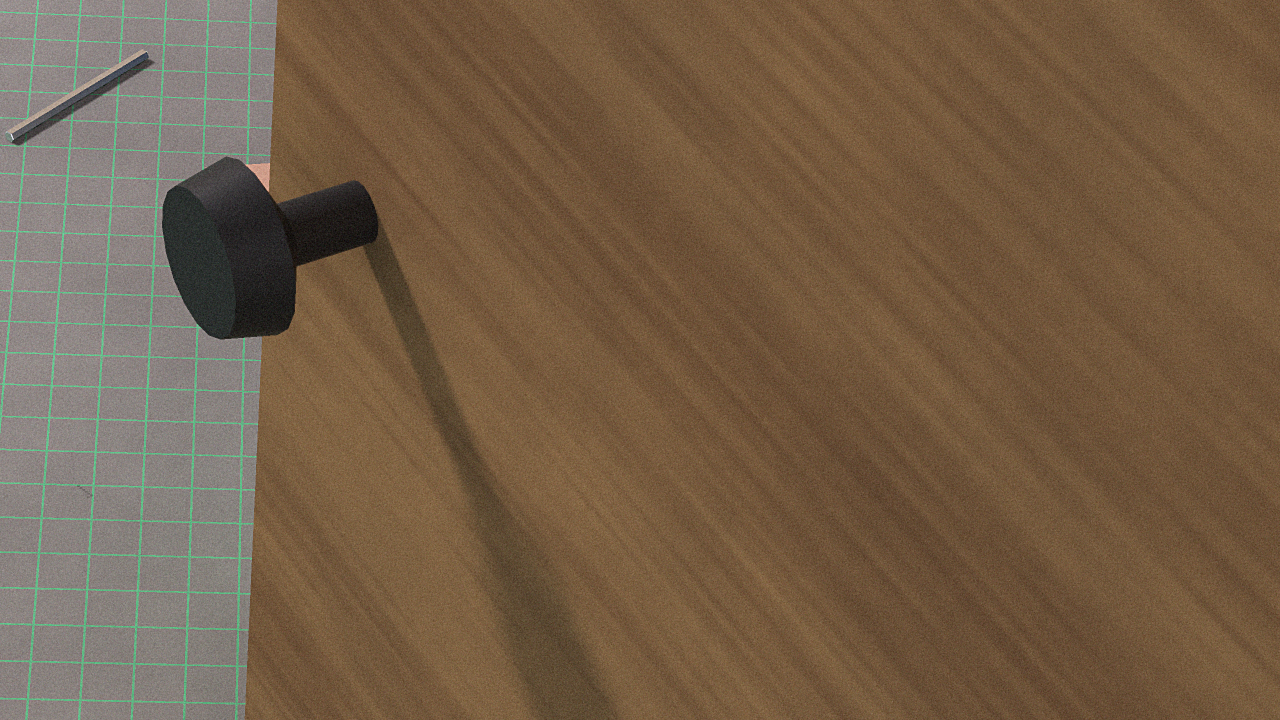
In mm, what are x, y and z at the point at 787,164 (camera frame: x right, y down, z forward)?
(18, -24, 468)

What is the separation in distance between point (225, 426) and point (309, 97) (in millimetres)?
413

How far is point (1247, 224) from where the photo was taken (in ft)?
1.287

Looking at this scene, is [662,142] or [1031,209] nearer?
[1031,209]

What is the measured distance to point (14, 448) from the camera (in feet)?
3.203

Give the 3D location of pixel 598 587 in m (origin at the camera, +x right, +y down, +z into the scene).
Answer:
(-0.006, 0.033, 0.549)

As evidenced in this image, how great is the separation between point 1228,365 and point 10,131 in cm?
71.0

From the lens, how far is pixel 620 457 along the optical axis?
0.531 metres

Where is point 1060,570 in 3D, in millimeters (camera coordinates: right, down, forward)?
(49, 24, 442)

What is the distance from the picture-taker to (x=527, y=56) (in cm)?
51.9

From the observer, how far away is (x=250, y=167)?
41.08 inches

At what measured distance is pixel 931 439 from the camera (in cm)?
45.8

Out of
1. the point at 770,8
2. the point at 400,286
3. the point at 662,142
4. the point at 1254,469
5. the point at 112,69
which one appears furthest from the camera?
the point at 112,69

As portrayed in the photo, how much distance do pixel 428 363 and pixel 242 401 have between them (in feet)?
1.403

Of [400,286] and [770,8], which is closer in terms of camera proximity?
[770,8]

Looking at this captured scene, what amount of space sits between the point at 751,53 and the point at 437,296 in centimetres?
11.2

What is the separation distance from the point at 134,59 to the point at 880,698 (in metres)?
0.648

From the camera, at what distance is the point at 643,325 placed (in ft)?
1.684

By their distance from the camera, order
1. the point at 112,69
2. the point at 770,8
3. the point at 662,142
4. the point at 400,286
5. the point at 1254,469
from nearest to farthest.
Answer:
the point at 1254,469 → the point at 770,8 → the point at 662,142 → the point at 400,286 → the point at 112,69

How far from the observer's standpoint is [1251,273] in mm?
394

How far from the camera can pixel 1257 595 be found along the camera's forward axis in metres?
0.410

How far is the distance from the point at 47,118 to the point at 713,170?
619 millimetres
